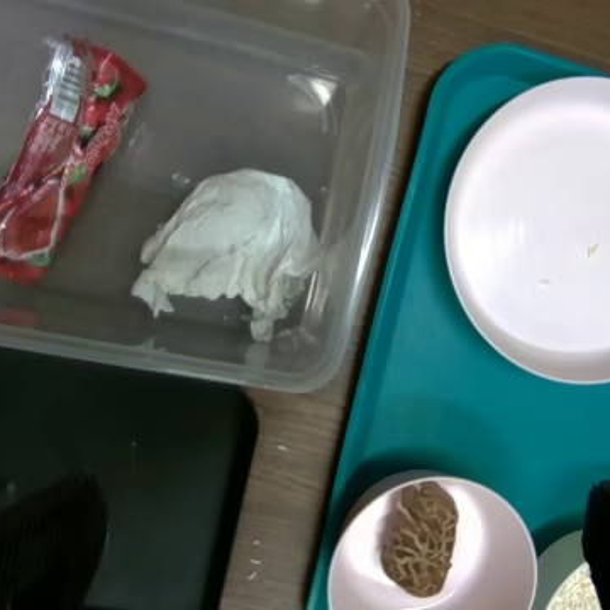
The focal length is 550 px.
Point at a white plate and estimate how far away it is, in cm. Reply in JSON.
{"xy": [588, 222], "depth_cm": 35.5}
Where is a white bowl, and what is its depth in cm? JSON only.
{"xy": [493, 560], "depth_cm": 33.5}
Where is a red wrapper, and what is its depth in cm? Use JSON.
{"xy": [9, 243], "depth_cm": 28.9}
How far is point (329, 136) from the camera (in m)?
0.330
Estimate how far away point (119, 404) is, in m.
0.323
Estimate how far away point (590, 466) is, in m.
0.366
